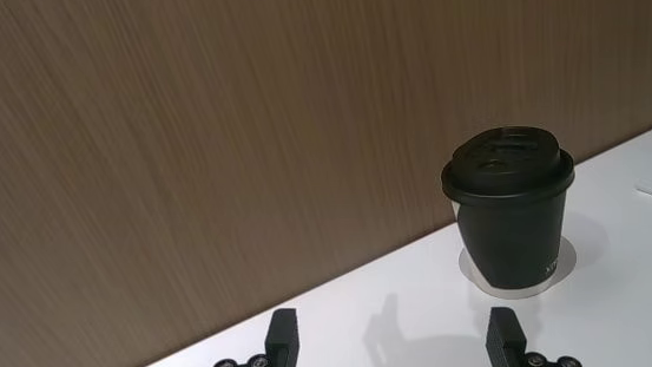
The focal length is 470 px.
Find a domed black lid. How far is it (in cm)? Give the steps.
Location: (509, 163)
Endpoints: (445, 168), (572, 159)
Apparent span = sqrt((572 - 445)**2 + (168 - 159)**2) = 127 px
Actual span ~ 8.3 cm
Depth = focal length * actual span / apparent span = 470 * 8.3 / 127 = 30.7 cm
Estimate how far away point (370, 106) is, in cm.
37.9
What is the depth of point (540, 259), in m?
0.323
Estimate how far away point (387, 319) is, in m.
0.359
